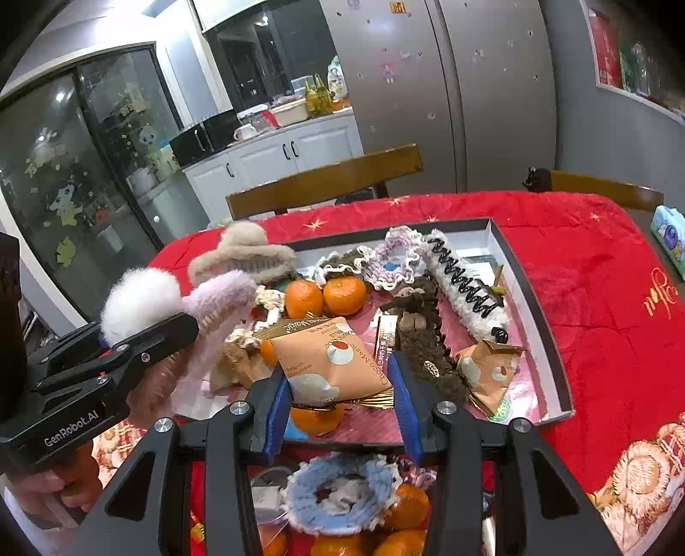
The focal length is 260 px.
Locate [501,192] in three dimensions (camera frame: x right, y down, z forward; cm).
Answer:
(24.7, -15.2, 33.2)

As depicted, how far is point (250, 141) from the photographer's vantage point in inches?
54.32

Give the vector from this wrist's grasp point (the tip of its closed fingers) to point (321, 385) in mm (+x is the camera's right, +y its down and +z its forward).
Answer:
(-9, 0, -32)

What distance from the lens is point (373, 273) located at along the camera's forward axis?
23.8 cm

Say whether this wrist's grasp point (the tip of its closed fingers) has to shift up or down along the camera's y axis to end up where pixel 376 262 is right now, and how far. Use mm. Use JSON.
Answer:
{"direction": "up", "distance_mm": 63}

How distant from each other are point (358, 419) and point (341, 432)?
15mm

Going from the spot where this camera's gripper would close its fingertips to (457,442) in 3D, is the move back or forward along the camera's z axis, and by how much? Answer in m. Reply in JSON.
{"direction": "back", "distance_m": 0.070}

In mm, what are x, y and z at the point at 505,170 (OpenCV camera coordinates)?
(706, -519, 888)

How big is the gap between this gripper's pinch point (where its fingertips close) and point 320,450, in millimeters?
73

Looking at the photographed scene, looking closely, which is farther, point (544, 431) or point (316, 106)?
point (316, 106)

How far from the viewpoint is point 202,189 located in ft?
5.415

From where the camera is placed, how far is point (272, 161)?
146.3 centimetres

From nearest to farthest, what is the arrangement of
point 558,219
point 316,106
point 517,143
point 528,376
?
point 528,376, point 558,219, point 517,143, point 316,106

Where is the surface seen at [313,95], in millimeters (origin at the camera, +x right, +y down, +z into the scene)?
(-162, -1110, 1192)

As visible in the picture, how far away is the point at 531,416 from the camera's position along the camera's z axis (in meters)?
0.129

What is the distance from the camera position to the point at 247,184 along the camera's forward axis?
1603 millimetres

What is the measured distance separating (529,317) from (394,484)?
156 millimetres

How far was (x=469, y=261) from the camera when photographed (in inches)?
9.66

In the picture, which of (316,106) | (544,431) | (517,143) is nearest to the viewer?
(544,431)

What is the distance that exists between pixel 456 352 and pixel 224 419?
15.8cm

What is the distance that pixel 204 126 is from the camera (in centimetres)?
129.5

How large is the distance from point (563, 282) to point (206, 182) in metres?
2.002

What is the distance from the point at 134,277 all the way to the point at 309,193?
22.49 inches

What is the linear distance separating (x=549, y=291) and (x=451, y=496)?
0.238m

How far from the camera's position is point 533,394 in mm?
140

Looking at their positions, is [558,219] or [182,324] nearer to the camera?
[182,324]

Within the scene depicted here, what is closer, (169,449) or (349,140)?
(169,449)
